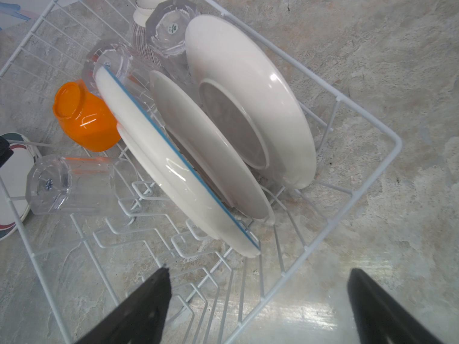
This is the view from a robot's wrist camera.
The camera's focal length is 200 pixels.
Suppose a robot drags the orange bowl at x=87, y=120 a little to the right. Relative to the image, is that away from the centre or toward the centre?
toward the centre

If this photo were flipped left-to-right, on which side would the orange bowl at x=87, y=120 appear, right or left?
right

